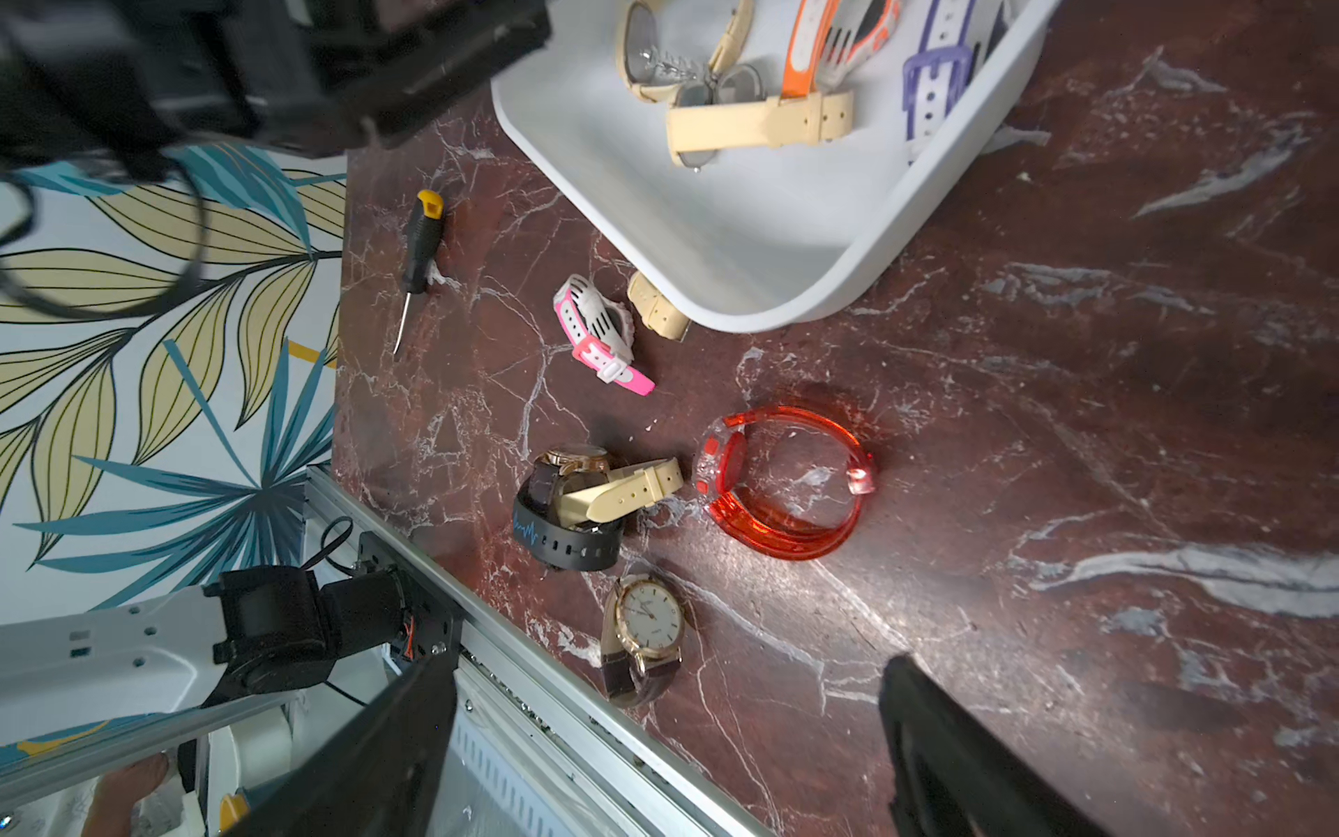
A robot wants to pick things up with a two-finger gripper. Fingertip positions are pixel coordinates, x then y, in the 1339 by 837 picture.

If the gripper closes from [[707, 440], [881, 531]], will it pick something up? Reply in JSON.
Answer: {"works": true}

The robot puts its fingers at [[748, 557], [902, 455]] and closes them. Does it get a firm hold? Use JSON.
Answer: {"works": true}

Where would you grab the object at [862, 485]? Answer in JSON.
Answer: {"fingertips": [[751, 397], [805, 573]]}

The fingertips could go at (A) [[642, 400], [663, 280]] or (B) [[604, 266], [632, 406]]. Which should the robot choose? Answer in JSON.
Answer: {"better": "B", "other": "slips"}

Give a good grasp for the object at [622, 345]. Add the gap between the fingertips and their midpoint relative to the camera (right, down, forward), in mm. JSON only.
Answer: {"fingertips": [[606, 389], [624, 275]], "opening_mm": 64, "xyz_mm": [-25, -44, 284]}

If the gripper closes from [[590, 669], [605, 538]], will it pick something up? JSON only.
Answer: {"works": false, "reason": "finger_hits_object"}

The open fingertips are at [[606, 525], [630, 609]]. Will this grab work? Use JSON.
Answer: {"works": false, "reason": "finger_hits_object"}

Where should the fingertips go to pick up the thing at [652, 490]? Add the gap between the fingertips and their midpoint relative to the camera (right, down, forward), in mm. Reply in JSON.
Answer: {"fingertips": [[594, 575], [600, 437]], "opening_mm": 74, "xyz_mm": [-34, 50, 265]}

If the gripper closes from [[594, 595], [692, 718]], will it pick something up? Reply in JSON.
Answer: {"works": true}

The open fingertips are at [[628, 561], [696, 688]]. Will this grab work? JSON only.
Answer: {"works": false, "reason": "blocked"}

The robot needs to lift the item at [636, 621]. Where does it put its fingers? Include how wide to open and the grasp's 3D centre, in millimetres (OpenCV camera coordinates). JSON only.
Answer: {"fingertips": [[604, 598], [702, 661]], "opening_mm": 73, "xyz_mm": [-5, 115, 270]}

